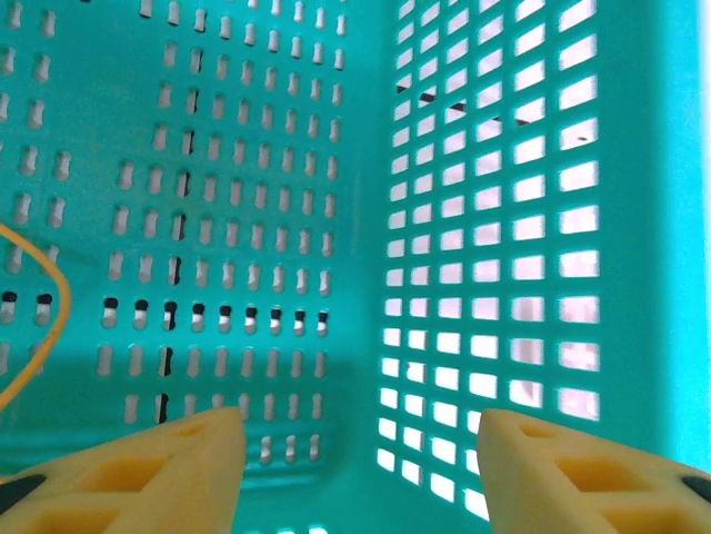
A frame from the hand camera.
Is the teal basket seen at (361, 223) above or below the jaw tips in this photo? above
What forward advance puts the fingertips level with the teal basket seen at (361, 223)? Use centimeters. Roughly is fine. 11cm
